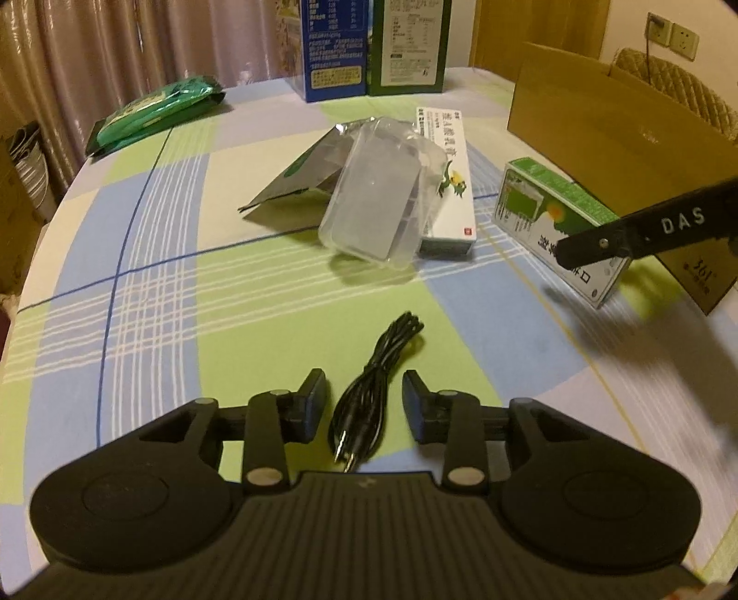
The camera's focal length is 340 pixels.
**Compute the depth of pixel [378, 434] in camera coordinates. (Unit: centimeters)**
14.5

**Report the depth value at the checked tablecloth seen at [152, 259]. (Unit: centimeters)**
22.9

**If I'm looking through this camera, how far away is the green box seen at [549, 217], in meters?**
0.212

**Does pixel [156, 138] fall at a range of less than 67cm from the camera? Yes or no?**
Yes.

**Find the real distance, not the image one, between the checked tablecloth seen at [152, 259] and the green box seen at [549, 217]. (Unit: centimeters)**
29.4

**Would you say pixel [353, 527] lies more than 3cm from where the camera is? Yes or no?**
Yes.

